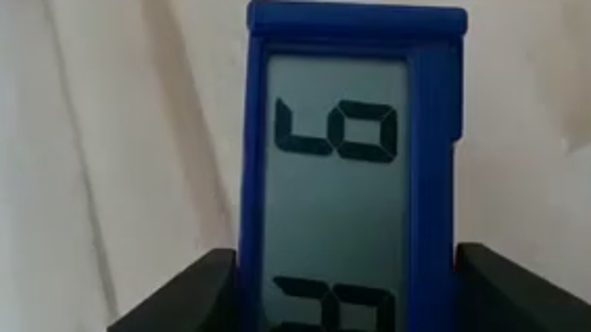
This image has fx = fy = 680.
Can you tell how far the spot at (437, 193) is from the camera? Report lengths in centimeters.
about 9.8 cm
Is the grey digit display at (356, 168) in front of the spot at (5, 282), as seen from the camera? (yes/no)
yes
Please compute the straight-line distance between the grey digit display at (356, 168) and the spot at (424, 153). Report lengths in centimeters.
about 1.0 cm
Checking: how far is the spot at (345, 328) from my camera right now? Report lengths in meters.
about 0.095 m
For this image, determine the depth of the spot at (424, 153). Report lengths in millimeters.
about 99 mm
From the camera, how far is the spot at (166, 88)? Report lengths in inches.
about 8.1 in
